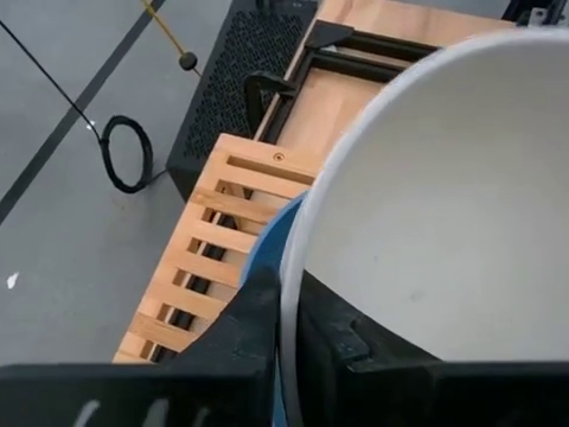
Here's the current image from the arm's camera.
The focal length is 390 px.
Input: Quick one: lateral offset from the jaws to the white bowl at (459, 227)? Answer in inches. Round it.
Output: right by 3
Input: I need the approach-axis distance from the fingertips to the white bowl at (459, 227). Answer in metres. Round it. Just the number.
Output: 0.04
